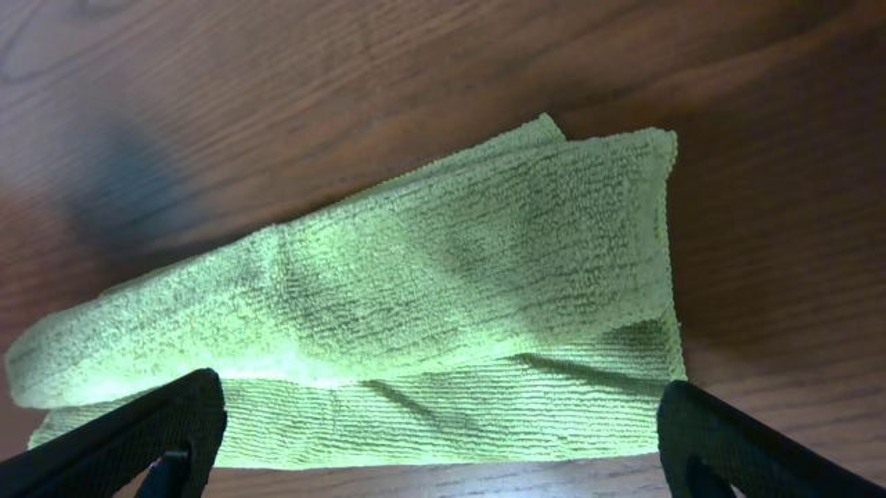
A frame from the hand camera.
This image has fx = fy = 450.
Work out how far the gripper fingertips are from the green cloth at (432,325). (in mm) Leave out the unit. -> 56
